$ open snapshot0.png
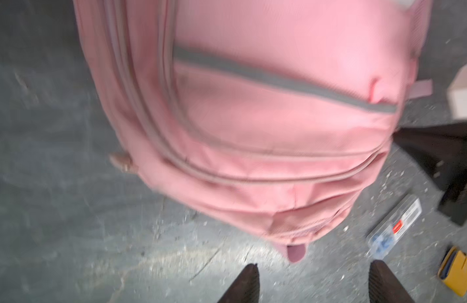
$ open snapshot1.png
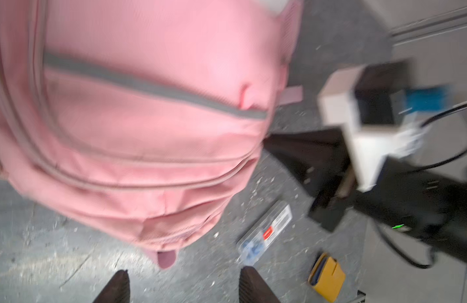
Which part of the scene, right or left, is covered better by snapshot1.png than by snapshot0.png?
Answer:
Right
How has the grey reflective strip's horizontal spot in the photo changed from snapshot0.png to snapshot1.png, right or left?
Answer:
Left
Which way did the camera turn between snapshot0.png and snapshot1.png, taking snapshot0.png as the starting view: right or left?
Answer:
Right
